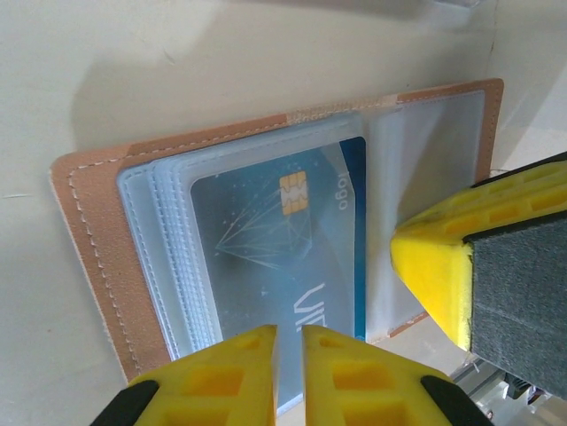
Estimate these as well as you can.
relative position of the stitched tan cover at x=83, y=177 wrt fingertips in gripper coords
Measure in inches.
left by 1.8 / up by 1.8 / forward by 0.1

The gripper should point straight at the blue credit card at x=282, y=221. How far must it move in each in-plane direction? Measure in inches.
left by 0.1 / up by 1.1

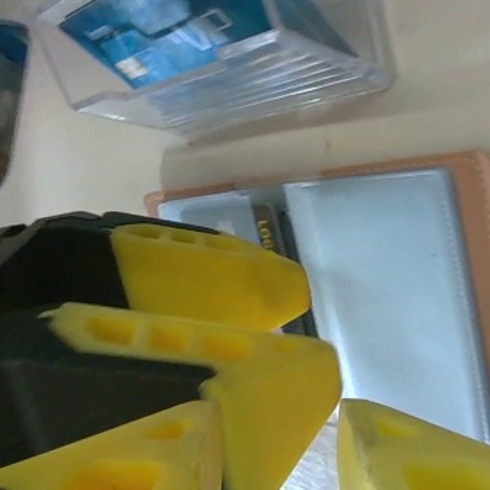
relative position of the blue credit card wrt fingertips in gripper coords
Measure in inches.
left by 1.5 / up by 1.9 / forward by 4.5

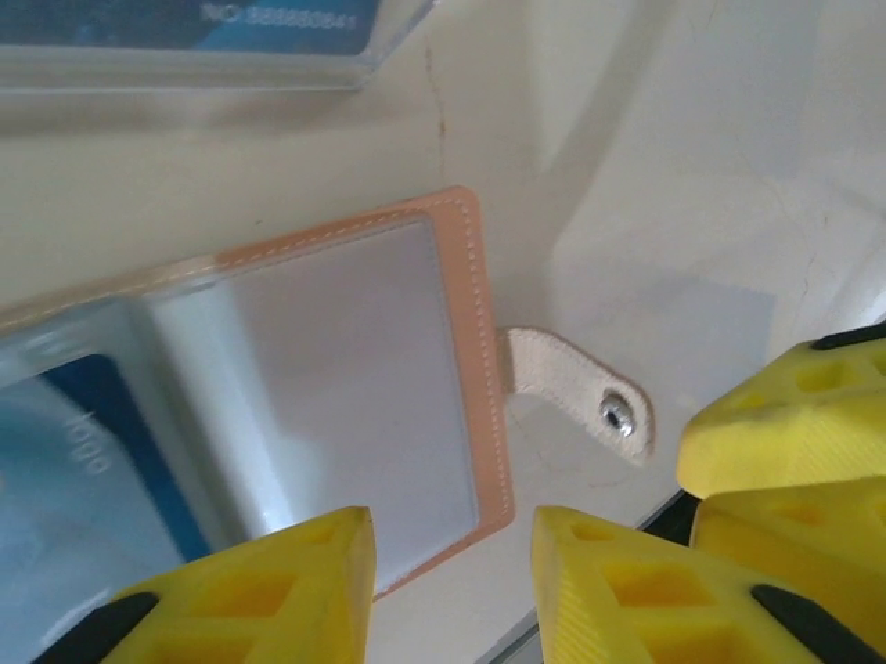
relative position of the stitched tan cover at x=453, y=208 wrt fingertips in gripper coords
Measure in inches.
right by 0.0 / up by 1.6 / forward by 2.7

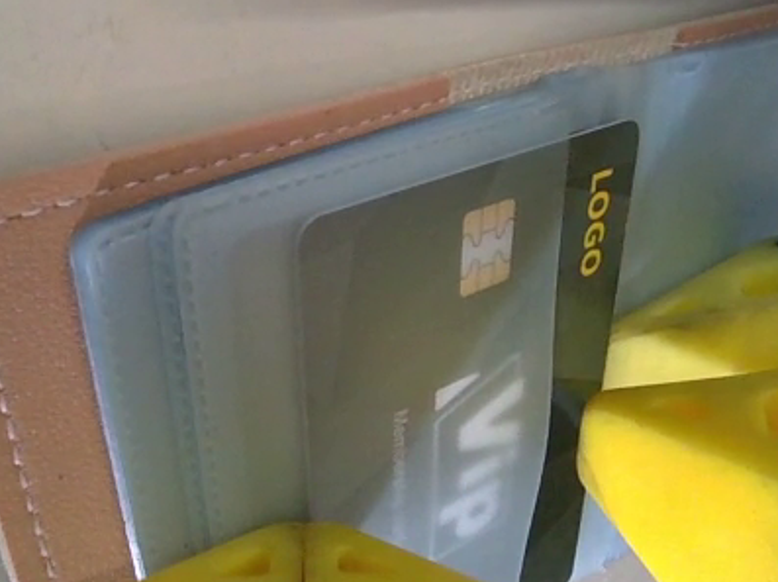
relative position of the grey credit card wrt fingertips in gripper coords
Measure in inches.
right by 0.7 / up by 1.2 / forward by 0.5

